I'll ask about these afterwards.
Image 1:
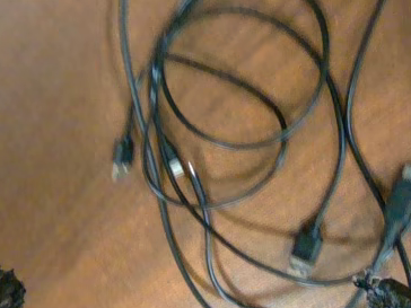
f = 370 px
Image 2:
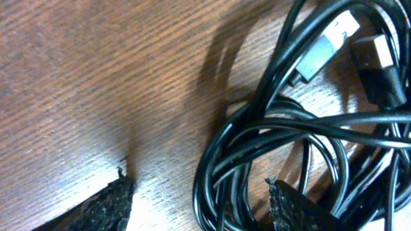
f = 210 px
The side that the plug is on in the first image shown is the right.
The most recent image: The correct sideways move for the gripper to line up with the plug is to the right.
